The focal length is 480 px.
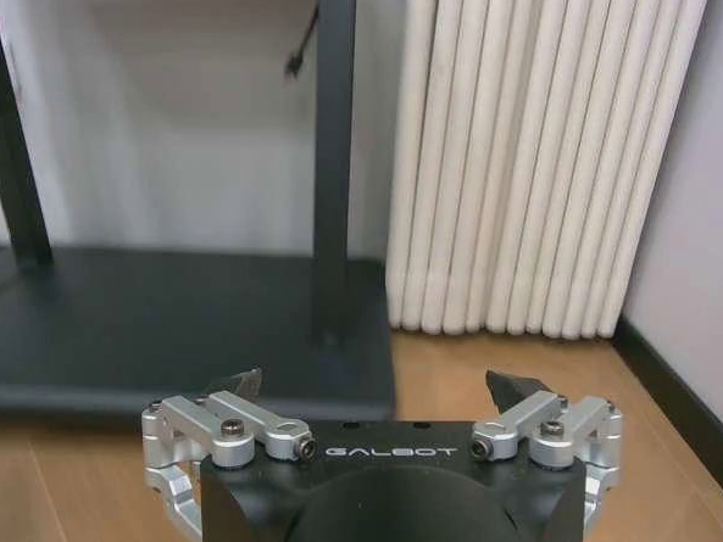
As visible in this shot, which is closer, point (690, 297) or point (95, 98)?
point (690, 297)

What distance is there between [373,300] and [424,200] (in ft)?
0.570

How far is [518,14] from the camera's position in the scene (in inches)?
24.20

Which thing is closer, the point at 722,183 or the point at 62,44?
the point at 722,183

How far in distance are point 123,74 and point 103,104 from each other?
0.067 m

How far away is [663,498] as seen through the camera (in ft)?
1.824

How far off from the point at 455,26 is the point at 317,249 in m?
0.342

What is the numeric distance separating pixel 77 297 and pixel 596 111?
798 mm

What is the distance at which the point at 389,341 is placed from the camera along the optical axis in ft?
2.144

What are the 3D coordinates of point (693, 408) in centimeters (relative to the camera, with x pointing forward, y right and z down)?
(63.3, 43.5, 18.1)

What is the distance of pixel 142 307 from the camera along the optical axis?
69.9 centimetres

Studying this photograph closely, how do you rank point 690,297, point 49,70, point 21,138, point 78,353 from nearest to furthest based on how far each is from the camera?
point 78,353 < point 690,297 < point 21,138 < point 49,70

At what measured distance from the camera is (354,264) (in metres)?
0.855

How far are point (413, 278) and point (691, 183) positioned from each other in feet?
1.334

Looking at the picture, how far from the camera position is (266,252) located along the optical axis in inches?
36.05

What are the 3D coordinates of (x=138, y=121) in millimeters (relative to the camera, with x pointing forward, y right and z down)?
(838, -397, -267)

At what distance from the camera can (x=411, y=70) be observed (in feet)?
2.148

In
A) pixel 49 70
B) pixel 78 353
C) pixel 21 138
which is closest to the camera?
pixel 78 353

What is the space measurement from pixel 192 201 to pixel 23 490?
538 millimetres

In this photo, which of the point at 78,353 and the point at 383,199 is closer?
the point at 78,353

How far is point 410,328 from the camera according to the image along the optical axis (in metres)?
0.806

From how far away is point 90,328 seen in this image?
647 mm

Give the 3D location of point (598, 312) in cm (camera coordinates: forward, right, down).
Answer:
(77.8, 38.2, 6.7)
